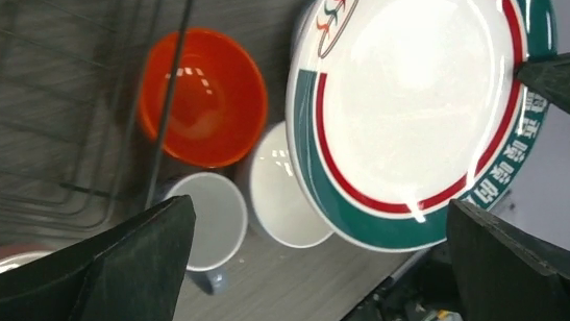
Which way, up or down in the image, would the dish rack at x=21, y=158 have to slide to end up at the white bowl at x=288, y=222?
down

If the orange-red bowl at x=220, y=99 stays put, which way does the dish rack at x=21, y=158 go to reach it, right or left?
right

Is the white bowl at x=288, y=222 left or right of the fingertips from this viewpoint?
left

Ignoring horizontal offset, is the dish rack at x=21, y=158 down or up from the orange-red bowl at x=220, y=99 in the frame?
down

